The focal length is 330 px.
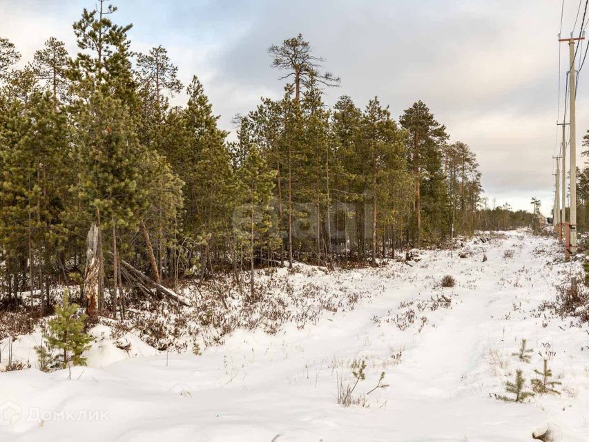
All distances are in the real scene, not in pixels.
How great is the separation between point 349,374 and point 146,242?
35.2 feet

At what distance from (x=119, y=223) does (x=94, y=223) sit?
69cm

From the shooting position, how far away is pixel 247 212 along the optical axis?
15.6 metres

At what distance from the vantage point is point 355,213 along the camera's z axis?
28732 mm

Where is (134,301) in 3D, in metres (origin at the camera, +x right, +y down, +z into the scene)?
(-6.82, 3.43, 14.45)

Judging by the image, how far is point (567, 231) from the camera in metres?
22.3

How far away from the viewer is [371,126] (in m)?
25.2

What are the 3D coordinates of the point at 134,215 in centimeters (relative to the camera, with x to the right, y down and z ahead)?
(-552, -20, 1170)

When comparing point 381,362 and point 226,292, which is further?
point 226,292

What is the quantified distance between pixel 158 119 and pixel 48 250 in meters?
9.18

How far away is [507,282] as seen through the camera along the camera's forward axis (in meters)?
16.5

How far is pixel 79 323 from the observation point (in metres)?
6.33

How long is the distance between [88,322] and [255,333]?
491 cm

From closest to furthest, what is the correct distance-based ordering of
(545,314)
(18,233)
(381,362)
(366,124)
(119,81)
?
(381,362)
(545,314)
(18,233)
(119,81)
(366,124)

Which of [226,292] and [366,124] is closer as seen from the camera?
[226,292]

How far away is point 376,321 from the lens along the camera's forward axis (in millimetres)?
11399

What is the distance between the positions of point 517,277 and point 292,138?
604 inches

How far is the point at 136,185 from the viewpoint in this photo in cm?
1126

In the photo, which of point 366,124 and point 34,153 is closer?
point 34,153

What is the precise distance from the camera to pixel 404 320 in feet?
35.0

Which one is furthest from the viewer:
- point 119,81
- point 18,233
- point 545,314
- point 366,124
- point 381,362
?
point 366,124

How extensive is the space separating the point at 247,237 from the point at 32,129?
9333mm

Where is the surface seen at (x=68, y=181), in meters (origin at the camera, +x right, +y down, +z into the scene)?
(-8.71, -1.51, 13.17)
